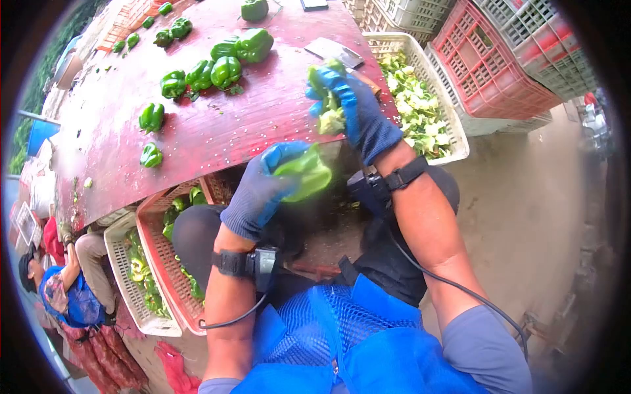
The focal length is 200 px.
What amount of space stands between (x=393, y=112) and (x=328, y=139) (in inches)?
7.06

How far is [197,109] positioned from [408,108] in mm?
613

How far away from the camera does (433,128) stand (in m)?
0.527

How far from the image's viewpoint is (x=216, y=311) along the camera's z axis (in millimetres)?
245

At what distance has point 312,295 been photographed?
0.301 meters

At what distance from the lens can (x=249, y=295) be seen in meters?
0.276

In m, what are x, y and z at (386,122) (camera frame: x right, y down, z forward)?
(0.099, -0.106, 0.246)

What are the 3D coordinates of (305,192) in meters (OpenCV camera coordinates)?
(-0.010, -0.013, 0.302)

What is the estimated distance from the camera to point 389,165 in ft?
0.857

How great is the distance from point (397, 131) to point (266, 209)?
206mm

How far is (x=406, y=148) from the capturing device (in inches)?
10.01

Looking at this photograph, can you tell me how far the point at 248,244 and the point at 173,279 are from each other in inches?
22.26

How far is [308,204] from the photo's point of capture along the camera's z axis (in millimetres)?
774

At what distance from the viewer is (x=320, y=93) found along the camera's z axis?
278mm

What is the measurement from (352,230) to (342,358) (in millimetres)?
602

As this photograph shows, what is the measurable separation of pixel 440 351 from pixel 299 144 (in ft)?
1.162

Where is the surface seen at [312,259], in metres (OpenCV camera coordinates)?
(-0.001, 0.230, 0.775)

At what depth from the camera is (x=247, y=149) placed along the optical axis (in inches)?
17.24
